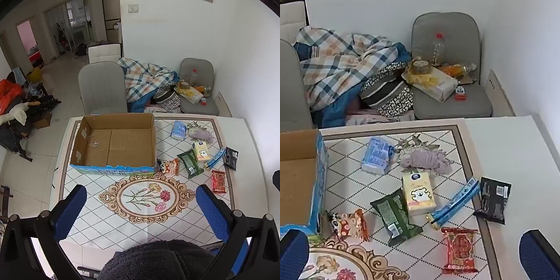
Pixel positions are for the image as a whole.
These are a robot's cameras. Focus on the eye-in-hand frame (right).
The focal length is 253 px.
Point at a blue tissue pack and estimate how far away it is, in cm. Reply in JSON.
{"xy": [378, 155], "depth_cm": 62.5}
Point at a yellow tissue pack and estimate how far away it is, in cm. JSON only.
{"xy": [418, 195], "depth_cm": 55.7}
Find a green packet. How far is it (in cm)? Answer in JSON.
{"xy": [396, 217], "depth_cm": 53.1}
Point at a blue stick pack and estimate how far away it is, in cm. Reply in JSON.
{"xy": [455, 201], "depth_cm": 57.8}
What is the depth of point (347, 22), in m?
1.15
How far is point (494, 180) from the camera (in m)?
0.63
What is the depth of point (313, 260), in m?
0.49
